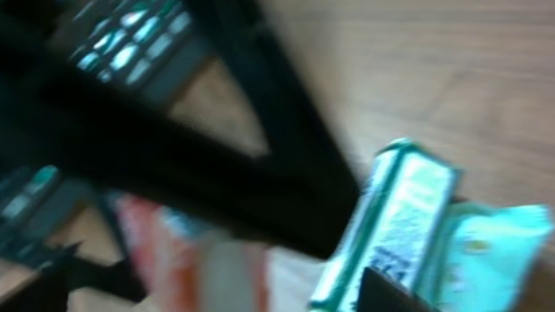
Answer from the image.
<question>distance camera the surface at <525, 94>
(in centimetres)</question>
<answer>29.6 cm, roughly.</answer>
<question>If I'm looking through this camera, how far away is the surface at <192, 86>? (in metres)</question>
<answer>0.471 m.</answer>
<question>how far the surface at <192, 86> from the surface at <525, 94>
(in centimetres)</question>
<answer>Looks like 30.4 cm.</answer>
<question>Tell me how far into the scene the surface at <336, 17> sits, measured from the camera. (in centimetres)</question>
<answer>About 42.8 cm from the camera.</answer>
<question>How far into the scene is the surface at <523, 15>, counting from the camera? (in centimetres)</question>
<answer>Estimated at 33.2 cm.</answer>
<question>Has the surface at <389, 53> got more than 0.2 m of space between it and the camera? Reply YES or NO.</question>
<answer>YES</answer>
